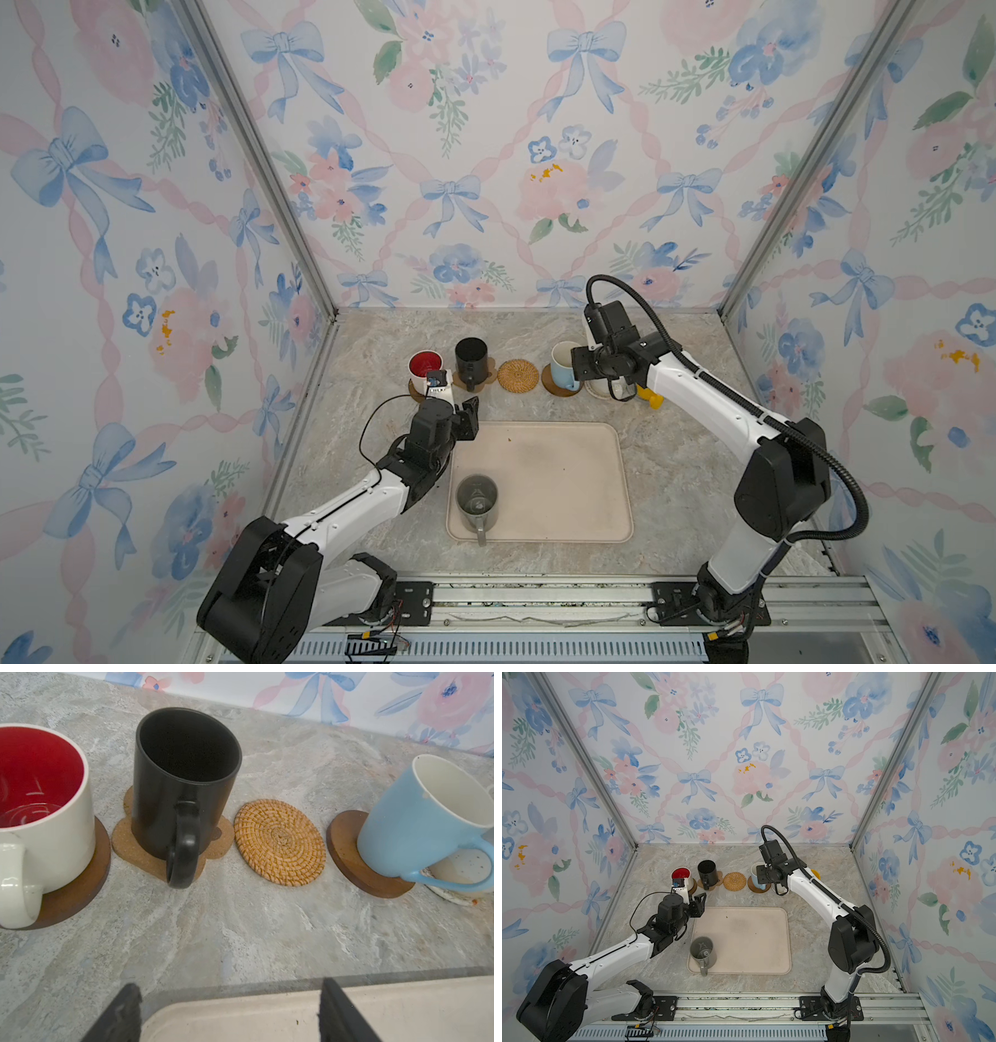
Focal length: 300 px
With respect to the gripper tips, the lateral displacement of the paw-shaped coaster near (124, 840) is 9 cm left.
The along-axis distance from the fingertips to the dark wooden coaster near (81, 886) works out to 13 cm.
Seen from the camera, the paw-shaped coaster near (124, 840) lies at a depth of 27 cm.
The arm's lateral step to align the jaws with the dark wooden coaster near (81, 886) is 11 cm left.
